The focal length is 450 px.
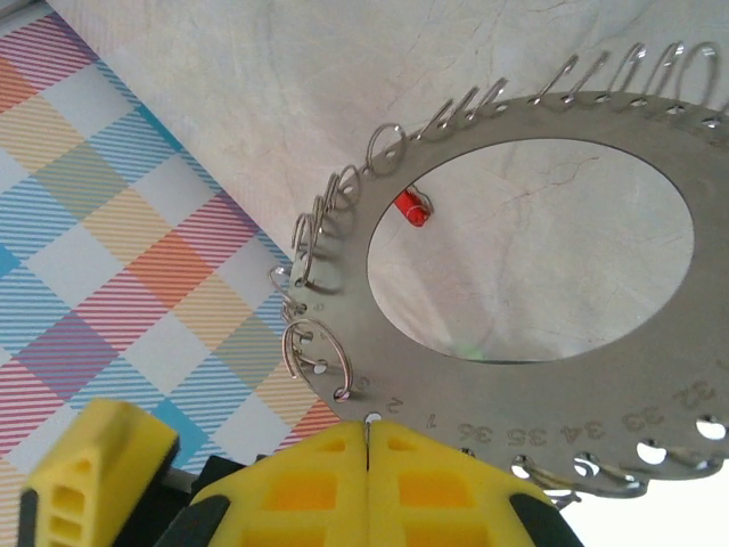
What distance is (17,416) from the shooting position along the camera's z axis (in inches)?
22.20

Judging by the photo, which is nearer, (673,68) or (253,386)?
(673,68)

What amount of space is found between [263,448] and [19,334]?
36.5cm

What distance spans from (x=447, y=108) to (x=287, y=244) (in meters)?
0.38

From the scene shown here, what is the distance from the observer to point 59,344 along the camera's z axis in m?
0.59

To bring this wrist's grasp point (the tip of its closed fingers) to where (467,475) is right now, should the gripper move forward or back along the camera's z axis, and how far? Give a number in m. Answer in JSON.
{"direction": "back", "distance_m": 0.025}

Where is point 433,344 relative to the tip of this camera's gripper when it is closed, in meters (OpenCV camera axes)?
(0.086, 0.047, 0.433)

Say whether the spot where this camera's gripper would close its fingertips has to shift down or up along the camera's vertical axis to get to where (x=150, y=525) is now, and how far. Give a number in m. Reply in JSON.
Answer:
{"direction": "down", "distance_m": 0.070}

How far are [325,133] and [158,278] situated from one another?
0.41m

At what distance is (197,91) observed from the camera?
0.47m

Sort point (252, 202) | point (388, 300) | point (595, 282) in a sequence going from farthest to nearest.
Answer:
1. point (252, 202)
2. point (388, 300)
3. point (595, 282)

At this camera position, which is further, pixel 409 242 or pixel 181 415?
pixel 181 415

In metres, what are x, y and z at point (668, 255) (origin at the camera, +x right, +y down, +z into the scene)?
(0.165, -0.010, 0.237)

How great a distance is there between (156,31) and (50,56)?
338 millimetres

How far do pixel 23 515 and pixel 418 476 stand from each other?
0.480 ft

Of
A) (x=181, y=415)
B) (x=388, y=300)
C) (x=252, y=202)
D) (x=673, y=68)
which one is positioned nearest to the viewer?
(x=673, y=68)

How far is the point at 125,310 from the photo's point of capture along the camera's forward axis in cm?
63.2

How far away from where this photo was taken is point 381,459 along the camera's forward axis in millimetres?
72

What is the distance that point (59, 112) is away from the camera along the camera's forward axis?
639 millimetres

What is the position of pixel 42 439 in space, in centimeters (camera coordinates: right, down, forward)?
(-40.7, 21.1, 57.0)

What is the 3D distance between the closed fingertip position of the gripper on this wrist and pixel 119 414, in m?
0.09

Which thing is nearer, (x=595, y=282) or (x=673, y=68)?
(x=673, y=68)

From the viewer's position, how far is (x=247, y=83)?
1.289 feet

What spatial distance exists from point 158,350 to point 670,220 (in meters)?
0.62

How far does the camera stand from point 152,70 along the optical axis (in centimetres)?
50.3

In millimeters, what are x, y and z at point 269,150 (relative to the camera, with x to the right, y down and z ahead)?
(-91, -126, 454)

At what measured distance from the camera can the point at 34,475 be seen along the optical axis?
0.14m
